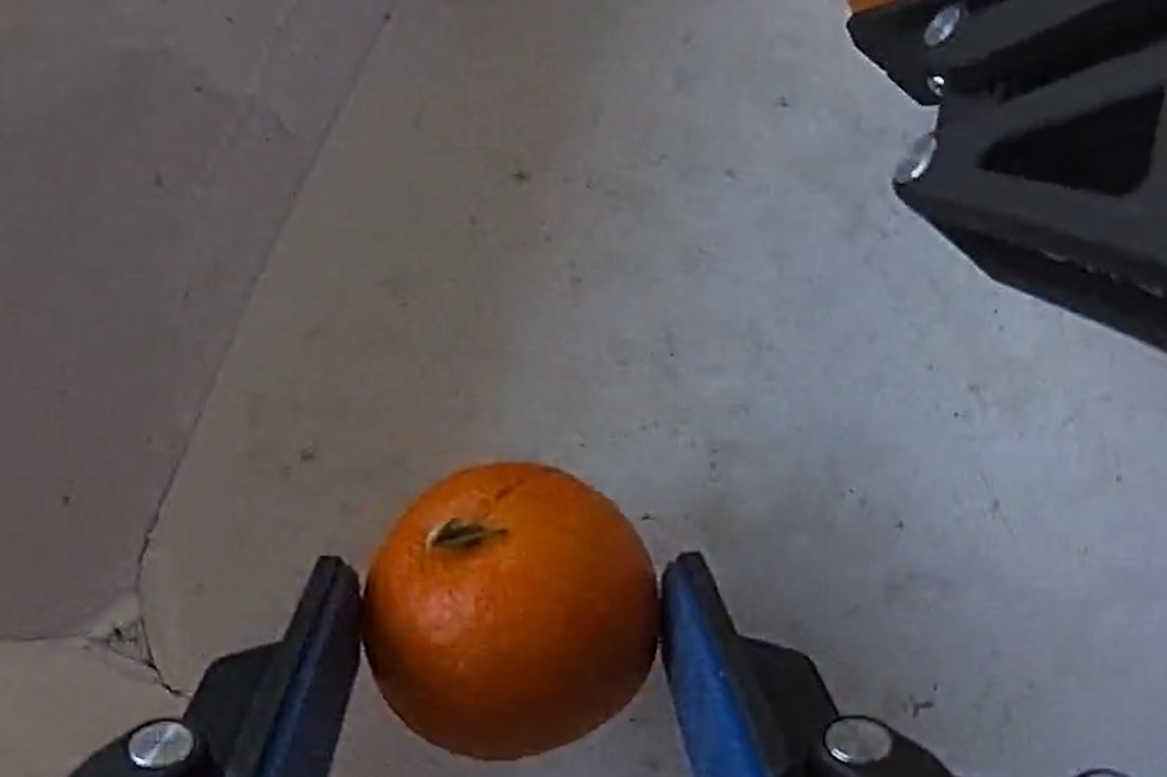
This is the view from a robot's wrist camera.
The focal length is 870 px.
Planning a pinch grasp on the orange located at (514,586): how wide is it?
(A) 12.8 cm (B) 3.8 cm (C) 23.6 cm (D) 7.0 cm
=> B
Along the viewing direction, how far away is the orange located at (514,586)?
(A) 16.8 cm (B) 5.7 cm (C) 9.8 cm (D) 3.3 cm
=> C
